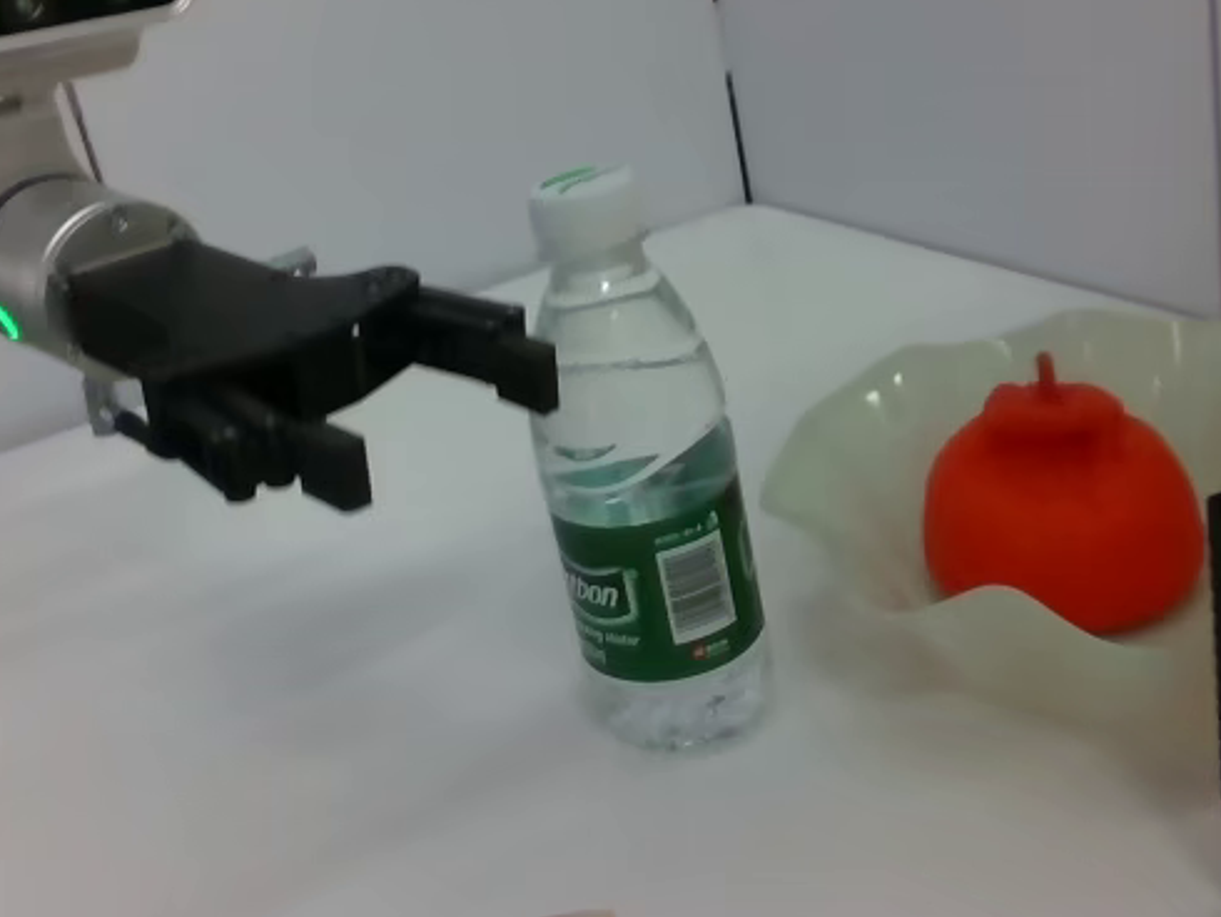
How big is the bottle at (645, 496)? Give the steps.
True size ≈ 17.8 cm
Edges: (575, 169), (698, 744)
Size in the image = √((698 − 575)² + (744 − 169)²) = 588 px
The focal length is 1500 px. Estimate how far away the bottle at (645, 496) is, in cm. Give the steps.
Depth = focal length × true size / size in the image = 1500 × 17.8 / 588 = 45.4 cm
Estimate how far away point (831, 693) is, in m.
0.48
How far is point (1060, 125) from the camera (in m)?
0.73
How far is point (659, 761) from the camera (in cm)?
46.4
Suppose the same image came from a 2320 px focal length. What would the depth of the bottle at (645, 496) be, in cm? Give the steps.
Depth = focal length × true size / size in the image = 2320 × 17.8 / 588 = 70.2 cm
